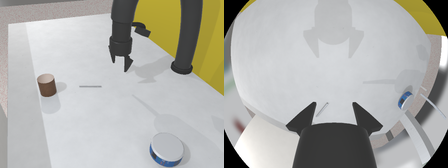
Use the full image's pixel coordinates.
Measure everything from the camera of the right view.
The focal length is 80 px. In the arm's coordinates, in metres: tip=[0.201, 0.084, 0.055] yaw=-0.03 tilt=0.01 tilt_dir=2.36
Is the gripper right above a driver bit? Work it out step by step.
Driver bit: pixel (322, 109)
Going straight down, the gripper lands at: (334, 84)
Offset right in the image: about -0.041 m
Offset up in the image: about -0.091 m
Image right, in the arm's axes = (cos(yaw), sin(yaw)) = (cos(-0.03), sin(-0.03)) = (1.000, -0.030)
Image up, in the arm's axes = (-sin(yaw), cos(yaw)) = (0.030, 1.000)
Move = offset right * image right + offset up * image up = -0.041 * (1.000, -0.030) + (-0.091) * (0.030, 1.000) = (-0.044, -0.090) m
New position = tip + move = (0.201, 0.084) + (-0.044, -0.090) = (0.157, -0.006) m
Length of the move = sqrt((-0.044)^2 + (-0.090)^2) = 0.100 m
Lined up (within 0.02 m)? 0.100 >= 0.02, so no
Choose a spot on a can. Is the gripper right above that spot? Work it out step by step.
Can: pixel (405, 101)
Going straight down, the gripper lands at: (334, 84)
Offset right in the image: about 0.274 m
Offset up in the image: about -0.054 m
Image right, in the arm's axes = (cos(yaw), sin(yaw)) = (cos(-0.03), sin(-0.03)) = (1.000, -0.030)
Image up, in the arm's axes = (-sin(yaw), cos(yaw)) = (0.030, 1.000)
Move = offset right * image right + offset up * image up = 0.274 * (1.000, -0.030) + (-0.054) * (0.030, 1.000) = (0.272, -0.062) m
New position = tip + move = (0.201, 0.084) + (0.272, -0.062) = (0.473, 0.022) m
Length of the move = sqrt(0.272^2 + (-0.062)^2) = 0.279 m
Lined up (within 0.02 m)? 0.279 >= 0.02, so no
